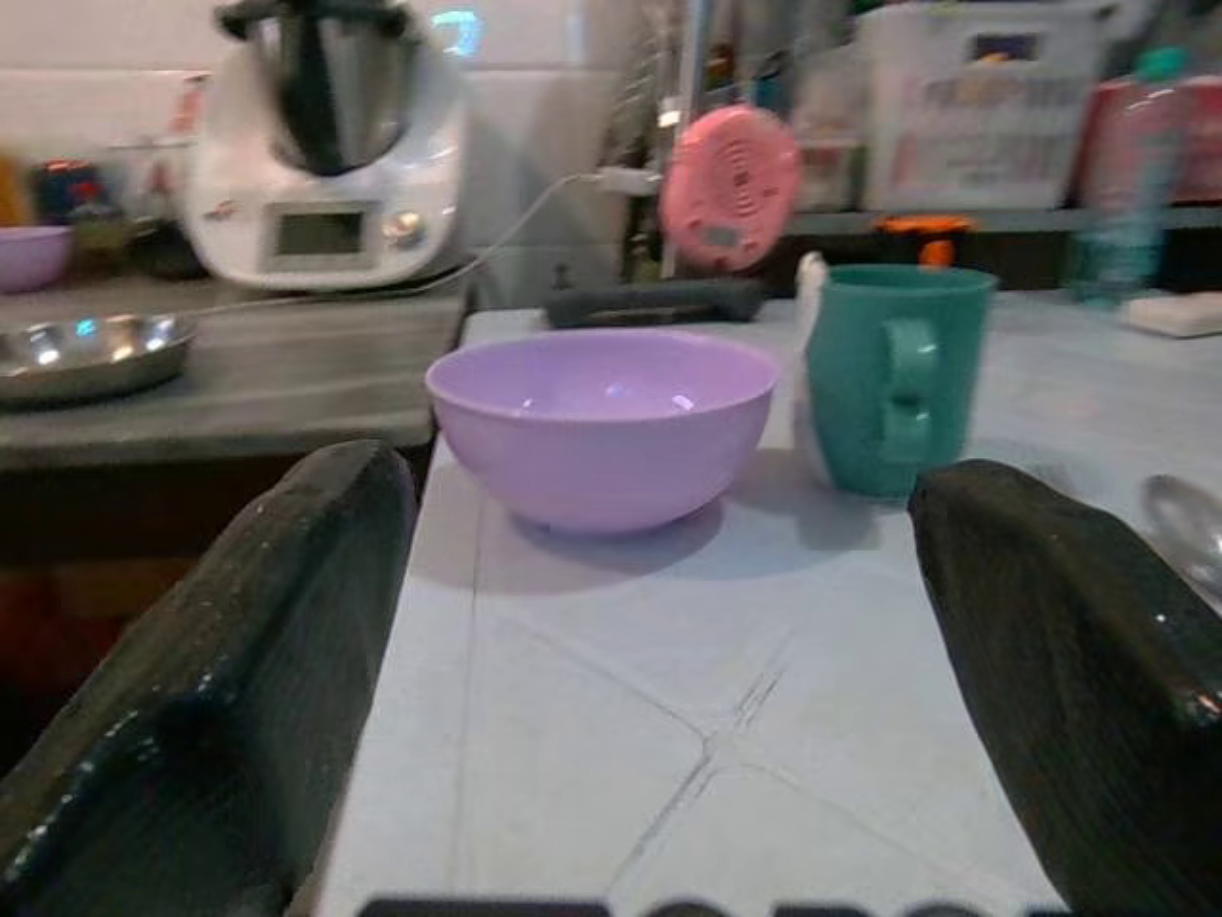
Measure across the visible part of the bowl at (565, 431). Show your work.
Real size ≈ 12.7 cm
Edge pixels: (442, 431), (762, 431)
Size in the image = 762 − 442 = 320 px
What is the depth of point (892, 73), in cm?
78.2
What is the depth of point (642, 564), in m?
0.31
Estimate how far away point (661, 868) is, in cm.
17.7
